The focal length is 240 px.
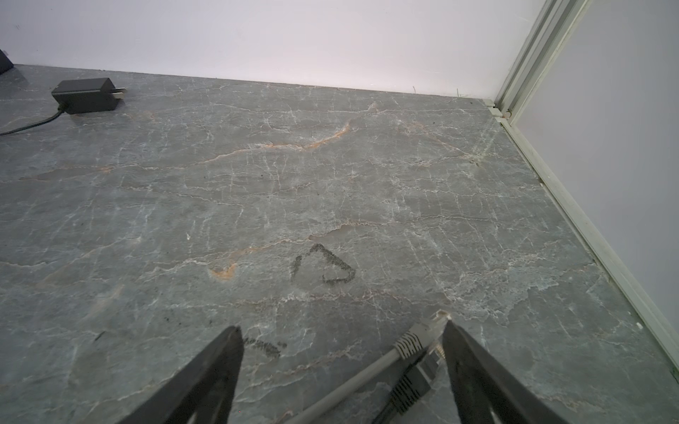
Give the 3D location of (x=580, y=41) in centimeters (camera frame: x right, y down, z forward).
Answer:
(30.6, -19.6, 30.6)

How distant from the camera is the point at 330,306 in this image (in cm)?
17.0

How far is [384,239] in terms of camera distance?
208 millimetres

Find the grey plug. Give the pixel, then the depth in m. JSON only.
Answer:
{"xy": [426, 332], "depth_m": 0.162}

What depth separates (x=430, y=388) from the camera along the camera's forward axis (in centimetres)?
13.5

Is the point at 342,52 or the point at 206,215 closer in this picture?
the point at 206,215

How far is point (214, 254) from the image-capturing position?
0.622 ft

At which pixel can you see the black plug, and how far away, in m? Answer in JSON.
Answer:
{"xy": [413, 382], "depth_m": 0.137}

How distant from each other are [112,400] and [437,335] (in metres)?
0.20

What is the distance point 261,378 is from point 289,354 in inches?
0.75

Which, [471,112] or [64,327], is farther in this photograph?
[471,112]

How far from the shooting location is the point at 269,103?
1.114 ft

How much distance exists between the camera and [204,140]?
27.9 centimetres

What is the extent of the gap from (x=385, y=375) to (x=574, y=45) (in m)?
0.44

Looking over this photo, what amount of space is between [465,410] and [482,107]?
39.9cm

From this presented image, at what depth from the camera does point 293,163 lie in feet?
0.86

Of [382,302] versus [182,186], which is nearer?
[382,302]

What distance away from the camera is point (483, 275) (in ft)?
0.63

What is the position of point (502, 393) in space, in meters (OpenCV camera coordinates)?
(0.041, 0.046, 0.062)
